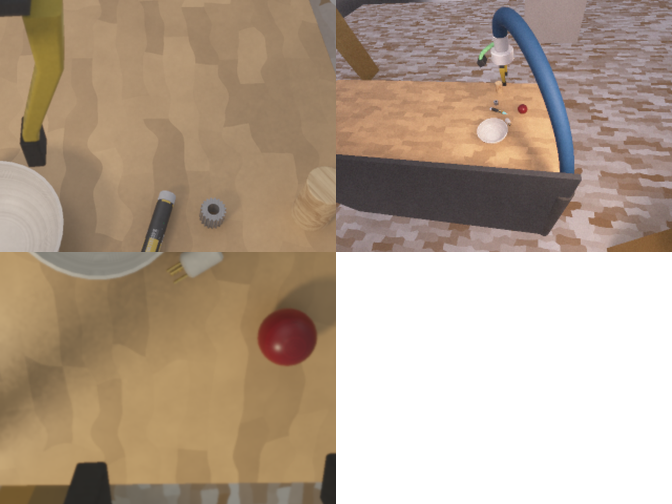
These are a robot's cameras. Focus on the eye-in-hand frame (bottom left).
### Find the depth of the surface at (100, 271). I need it in millimetres.
345

### depth of the charger at (198, 259)
I need it in millimetres.
355

### please estimate depth for the ball at (287, 337)
I need it in millimetres.
360

### What's the as-the-crow-flies distance from the ball at (287, 337) to the charger at (198, 259) (millimetres)?
107

